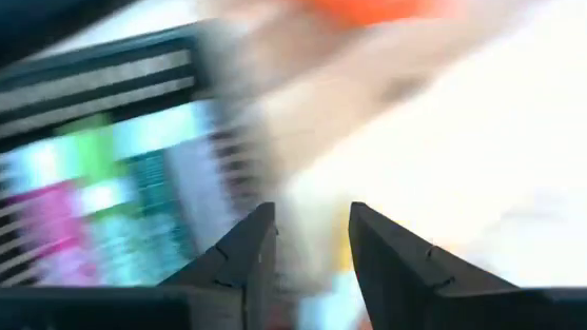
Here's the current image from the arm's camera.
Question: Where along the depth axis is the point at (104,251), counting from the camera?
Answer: Its depth is about 145mm.

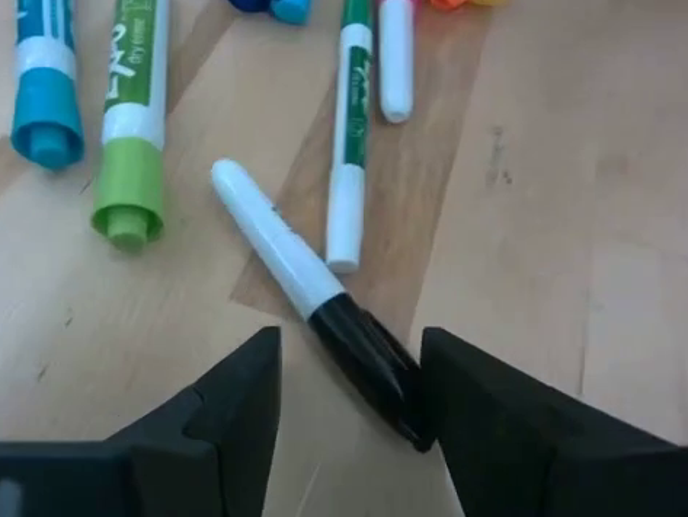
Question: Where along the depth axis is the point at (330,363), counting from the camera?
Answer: Its depth is about 114mm.

